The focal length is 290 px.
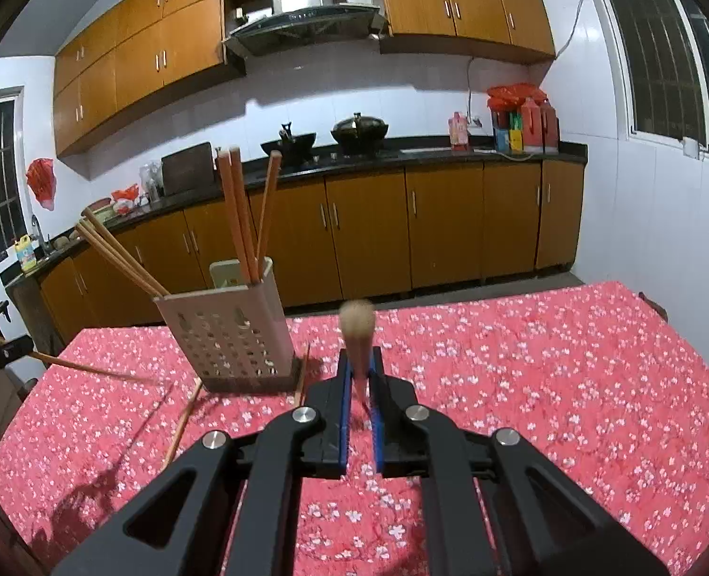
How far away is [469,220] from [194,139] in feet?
6.043

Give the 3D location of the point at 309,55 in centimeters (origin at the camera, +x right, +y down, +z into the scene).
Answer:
(-29.6, -148.3, 141.1)

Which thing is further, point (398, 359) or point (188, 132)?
point (188, 132)

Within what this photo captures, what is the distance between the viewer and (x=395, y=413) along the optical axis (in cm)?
8.2

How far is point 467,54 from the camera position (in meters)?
1.360

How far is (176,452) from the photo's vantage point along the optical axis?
23.8 cm

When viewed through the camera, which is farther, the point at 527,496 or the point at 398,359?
the point at 398,359

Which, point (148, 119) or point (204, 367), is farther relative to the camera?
point (148, 119)

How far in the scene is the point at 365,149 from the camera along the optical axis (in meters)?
1.454

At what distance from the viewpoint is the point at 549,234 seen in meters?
1.442

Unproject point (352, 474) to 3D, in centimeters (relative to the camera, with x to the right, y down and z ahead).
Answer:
(-0.2, 16.4, 22.0)

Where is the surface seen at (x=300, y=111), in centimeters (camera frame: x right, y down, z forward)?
(-34.7, -111.5, 159.3)

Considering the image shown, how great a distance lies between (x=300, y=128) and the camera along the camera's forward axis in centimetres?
164.2

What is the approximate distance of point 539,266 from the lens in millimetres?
1547

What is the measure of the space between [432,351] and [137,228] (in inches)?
66.88

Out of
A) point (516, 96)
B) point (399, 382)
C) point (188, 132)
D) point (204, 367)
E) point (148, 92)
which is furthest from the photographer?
point (188, 132)

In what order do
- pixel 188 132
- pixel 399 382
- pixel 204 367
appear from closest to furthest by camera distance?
pixel 399 382
pixel 204 367
pixel 188 132

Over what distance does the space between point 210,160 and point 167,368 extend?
175.3 centimetres

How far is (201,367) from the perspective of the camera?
1.007 feet

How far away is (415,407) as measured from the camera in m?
0.081

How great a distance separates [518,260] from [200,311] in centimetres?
170.0

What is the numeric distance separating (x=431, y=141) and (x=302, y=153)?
0.862 metres

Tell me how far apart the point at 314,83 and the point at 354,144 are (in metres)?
0.588
